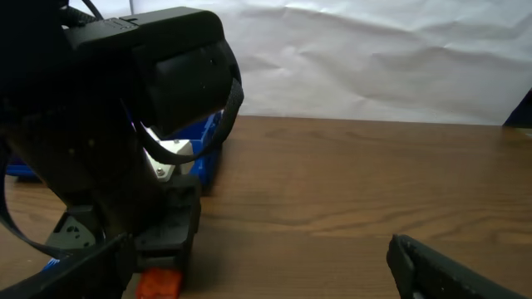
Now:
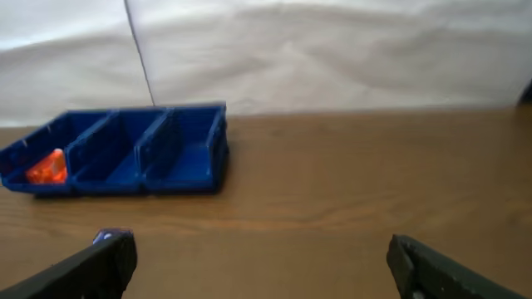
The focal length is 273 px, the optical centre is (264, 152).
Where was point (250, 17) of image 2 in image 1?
[255, 16]
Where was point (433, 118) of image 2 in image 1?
[425, 133]
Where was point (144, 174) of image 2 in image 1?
hidden
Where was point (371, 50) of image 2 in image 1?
[370, 61]
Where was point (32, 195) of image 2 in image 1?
[14, 178]
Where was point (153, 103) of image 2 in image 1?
hidden
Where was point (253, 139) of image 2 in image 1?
[247, 139]
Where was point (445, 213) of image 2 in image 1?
[430, 227]
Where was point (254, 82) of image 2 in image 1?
[253, 82]
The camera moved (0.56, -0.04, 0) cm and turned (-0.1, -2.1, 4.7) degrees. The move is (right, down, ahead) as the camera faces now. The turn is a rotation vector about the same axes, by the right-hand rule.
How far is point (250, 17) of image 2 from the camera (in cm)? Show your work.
In image 1: (255, 16)
Lens distortion: small
Without the rotation = (255, 16) rotated by (0.1, 2.1, -4.7) degrees = (254, 16)
Shift in x = 254 - 250 = 4 px, too small to triangulate
Depth: about 50.3 cm
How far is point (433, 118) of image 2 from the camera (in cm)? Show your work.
In image 1: (425, 133)
Lens distortion: small
Without the rotation = (425, 133) rotated by (0.1, 2.1, -4.7) degrees = (437, 118)
Shift in x = 437 - 433 = 4 px, too small to triangulate
Depth: about 53.8 cm
